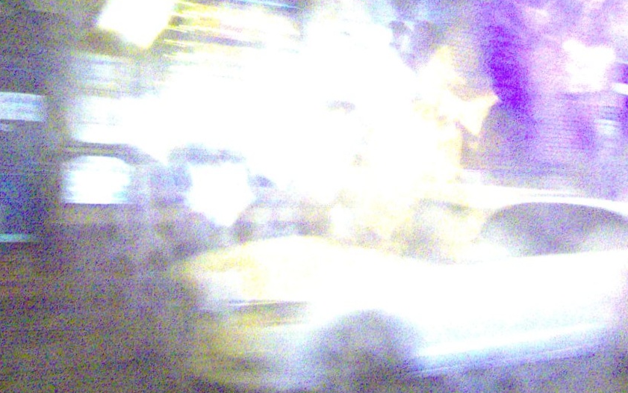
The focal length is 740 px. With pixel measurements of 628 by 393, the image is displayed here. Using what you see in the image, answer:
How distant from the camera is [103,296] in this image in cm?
829

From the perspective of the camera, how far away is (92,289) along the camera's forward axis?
8.21 m

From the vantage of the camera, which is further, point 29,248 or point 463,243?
point 29,248

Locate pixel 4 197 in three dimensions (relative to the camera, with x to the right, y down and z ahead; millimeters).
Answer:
(-3577, 10, 8361)

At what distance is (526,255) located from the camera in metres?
5.79

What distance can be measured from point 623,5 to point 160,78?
359 inches

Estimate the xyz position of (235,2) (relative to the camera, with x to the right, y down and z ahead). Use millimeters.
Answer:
(-1067, -2507, 9792)

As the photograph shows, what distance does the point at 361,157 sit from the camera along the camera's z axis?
10650mm

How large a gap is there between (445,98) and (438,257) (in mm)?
6560

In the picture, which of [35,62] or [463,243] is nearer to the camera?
[463,243]

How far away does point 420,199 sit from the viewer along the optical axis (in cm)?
630

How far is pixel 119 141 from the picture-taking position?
8.66 metres

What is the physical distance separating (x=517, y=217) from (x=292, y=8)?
5363mm

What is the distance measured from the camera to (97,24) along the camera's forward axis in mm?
8542

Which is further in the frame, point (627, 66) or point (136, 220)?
point (627, 66)

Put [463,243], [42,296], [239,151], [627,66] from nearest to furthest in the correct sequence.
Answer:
[463,243] → [42,296] → [239,151] → [627,66]

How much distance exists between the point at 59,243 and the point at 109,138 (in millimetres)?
1304

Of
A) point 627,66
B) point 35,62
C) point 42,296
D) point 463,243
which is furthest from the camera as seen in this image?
point 627,66

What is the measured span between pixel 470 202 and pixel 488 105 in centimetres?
696

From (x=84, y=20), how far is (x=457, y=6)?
19.4ft

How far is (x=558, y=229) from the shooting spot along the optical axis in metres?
6.07

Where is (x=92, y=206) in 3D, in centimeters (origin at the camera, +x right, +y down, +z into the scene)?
(-261, 11, 855)

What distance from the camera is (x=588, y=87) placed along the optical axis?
12842 millimetres
